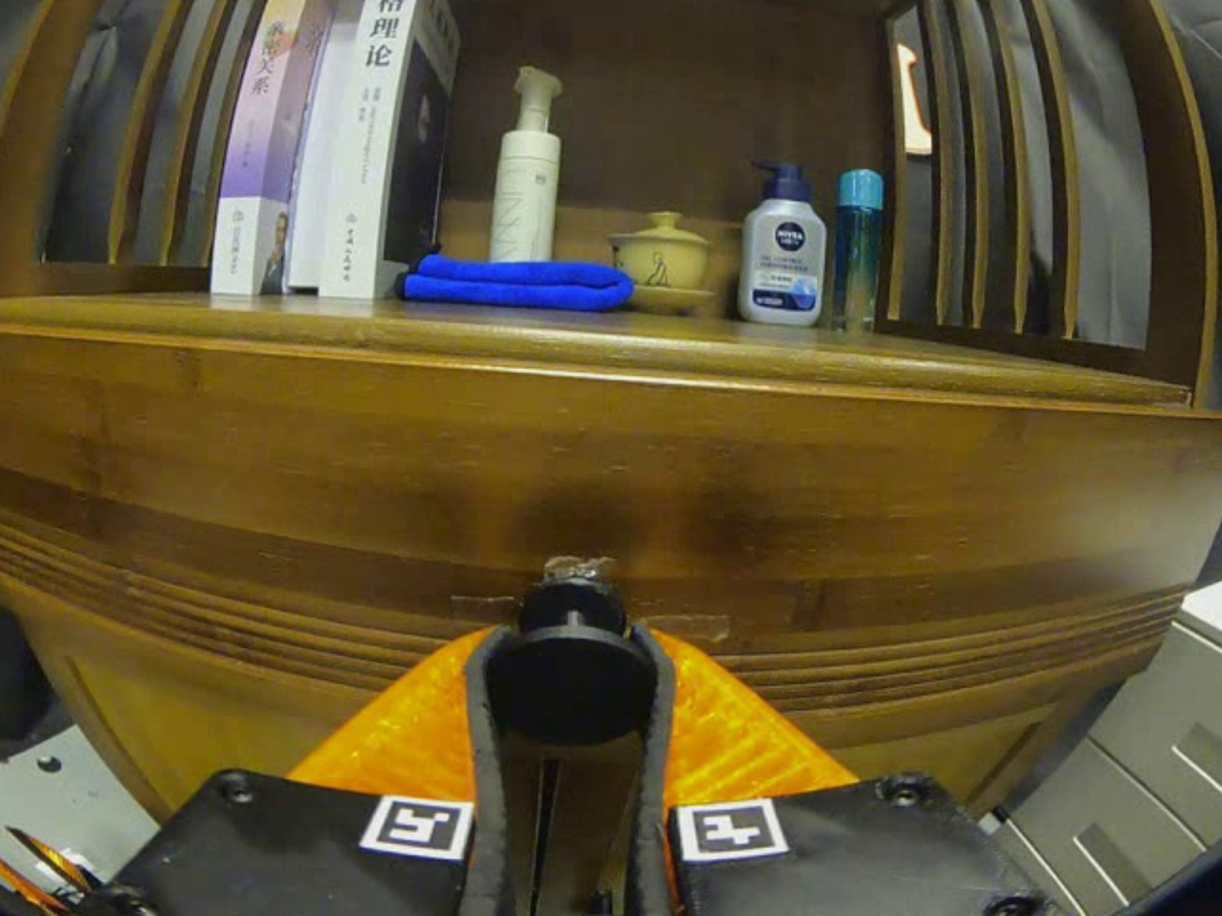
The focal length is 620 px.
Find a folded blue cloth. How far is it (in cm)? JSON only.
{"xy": [519, 284], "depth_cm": 35.3}
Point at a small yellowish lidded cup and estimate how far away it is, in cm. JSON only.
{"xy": [664, 257], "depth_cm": 41.8}
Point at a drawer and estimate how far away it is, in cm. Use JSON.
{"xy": [306, 576], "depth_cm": 18.0}
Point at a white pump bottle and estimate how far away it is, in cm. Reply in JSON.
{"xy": [527, 168], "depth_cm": 39.5}
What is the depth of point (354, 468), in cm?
17.7
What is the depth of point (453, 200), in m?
0.49
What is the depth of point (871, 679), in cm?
18.4
